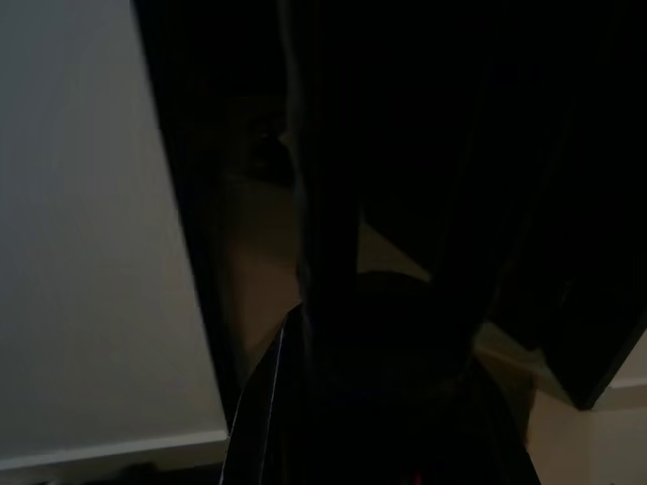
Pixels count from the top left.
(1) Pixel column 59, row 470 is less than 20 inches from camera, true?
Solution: no
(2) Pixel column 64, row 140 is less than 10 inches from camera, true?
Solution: no
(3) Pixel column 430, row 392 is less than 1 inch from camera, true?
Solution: no
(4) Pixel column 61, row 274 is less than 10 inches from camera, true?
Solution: no
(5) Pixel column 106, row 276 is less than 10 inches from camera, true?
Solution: no
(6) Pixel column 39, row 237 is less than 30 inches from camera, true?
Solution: yes
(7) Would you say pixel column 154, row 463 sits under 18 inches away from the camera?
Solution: no
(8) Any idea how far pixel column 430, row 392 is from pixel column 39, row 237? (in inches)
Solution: ~22.5 inches
